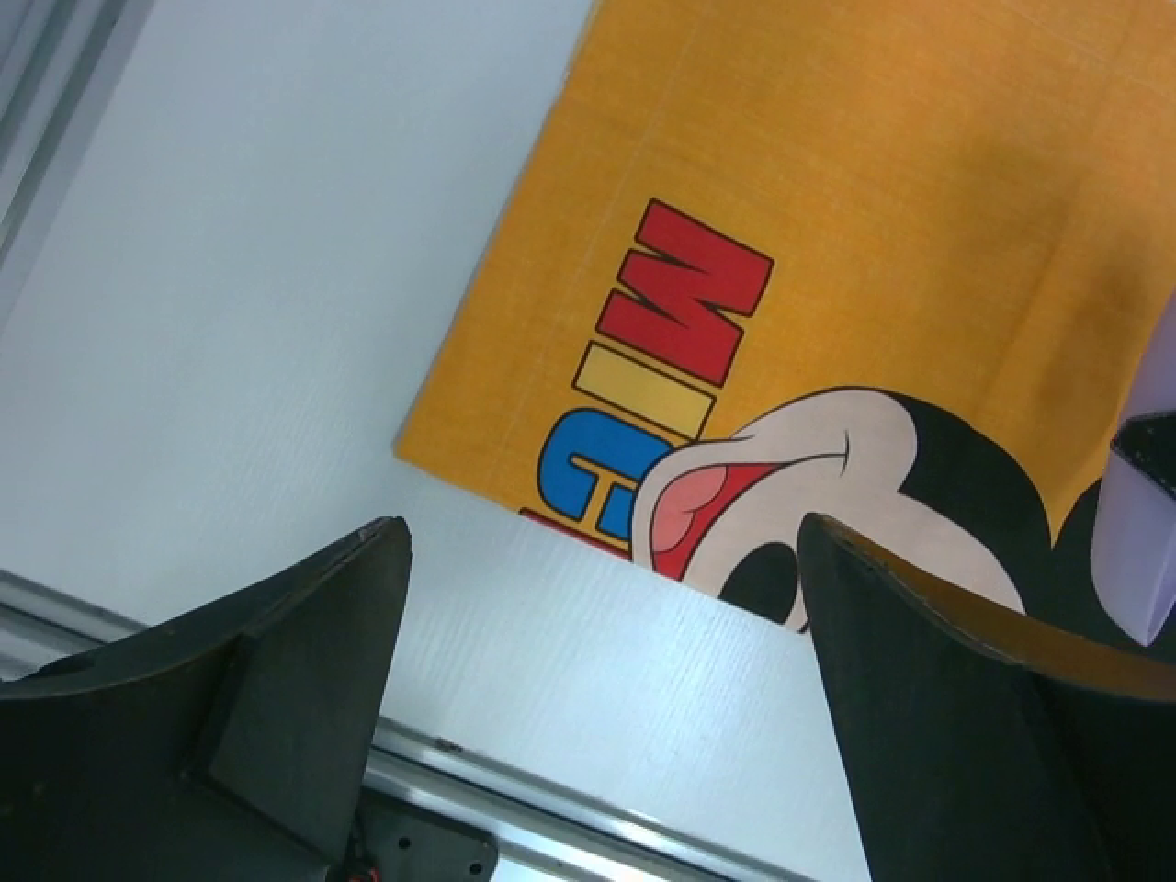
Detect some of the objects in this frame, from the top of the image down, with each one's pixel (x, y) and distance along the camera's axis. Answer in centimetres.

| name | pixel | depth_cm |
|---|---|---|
| orange cartoon cloth | [903, 271] | 39.2 |
| light purple object | [1134, 537] | 26.4 |

